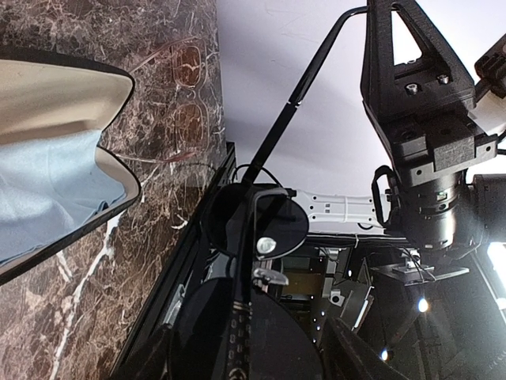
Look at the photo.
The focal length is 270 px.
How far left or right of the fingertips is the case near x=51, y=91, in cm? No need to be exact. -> 11 to the left
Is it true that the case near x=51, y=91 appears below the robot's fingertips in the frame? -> no
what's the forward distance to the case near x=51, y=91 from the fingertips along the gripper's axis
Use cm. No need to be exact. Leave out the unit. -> 6
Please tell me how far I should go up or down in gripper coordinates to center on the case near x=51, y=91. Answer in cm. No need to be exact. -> 9 up
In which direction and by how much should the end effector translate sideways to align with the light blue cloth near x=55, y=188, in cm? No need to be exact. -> 11 to the left
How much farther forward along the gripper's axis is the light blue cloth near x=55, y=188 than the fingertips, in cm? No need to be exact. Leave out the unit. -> 6
